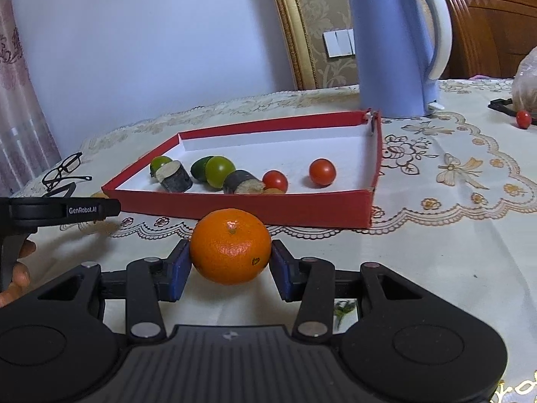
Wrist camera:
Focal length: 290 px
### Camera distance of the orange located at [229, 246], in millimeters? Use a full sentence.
From where the picture was taken, the orange located at [229, 246] is about 117 mm away.

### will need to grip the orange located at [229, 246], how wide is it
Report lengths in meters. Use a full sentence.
The orange located at [229, 246] has a width of 0.036 m.

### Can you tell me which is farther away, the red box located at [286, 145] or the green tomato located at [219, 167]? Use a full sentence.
Comparing the red box located at [286, 145] with the green tomato located at [219, 167], the object at greater depth is the red box.

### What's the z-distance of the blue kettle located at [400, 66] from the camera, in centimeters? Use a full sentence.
The camera sees the blue kettle located at [400, 66] at a depth of 34.6 cm.

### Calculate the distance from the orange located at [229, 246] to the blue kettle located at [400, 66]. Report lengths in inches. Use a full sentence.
The direct distance between the orange located at [229, 246] and the blue kettle located at [400, 66] works out to 15.6 in.

